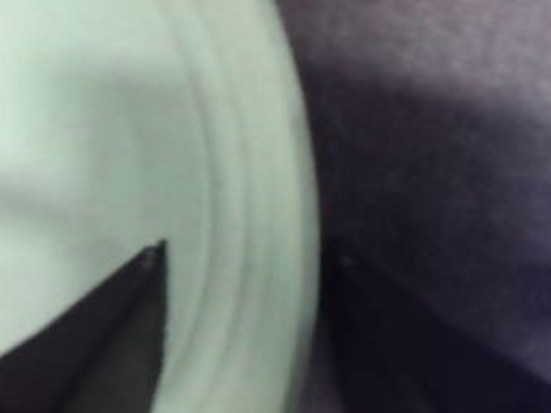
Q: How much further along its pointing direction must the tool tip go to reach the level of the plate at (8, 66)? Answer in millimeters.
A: 25 mm.
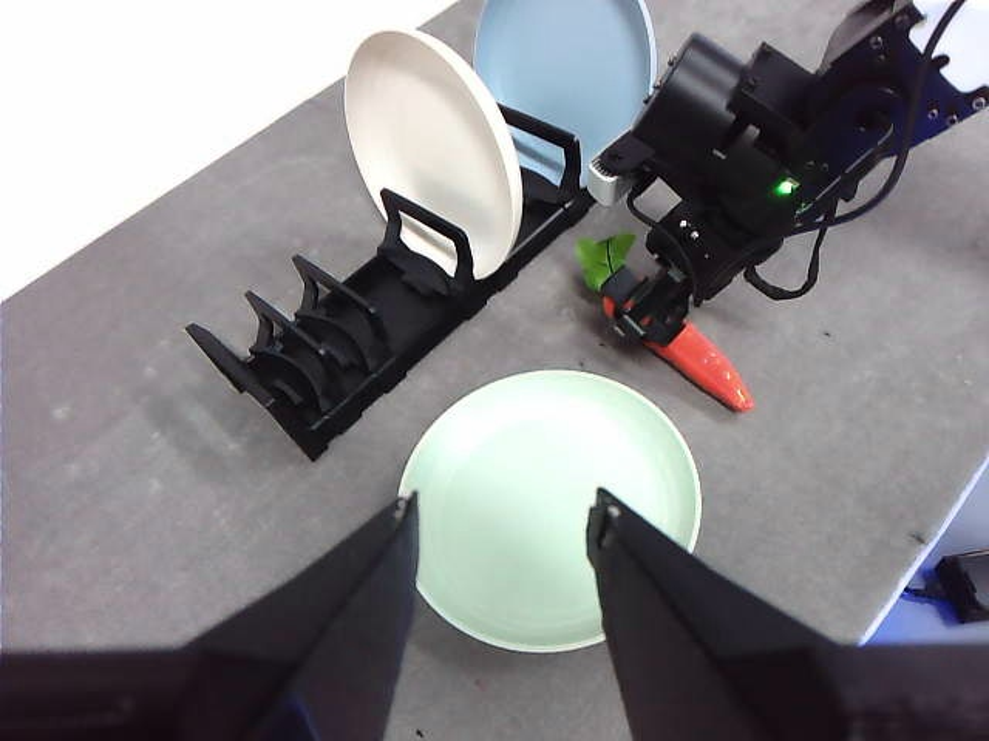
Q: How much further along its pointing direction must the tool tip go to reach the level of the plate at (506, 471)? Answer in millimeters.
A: 335 mm.
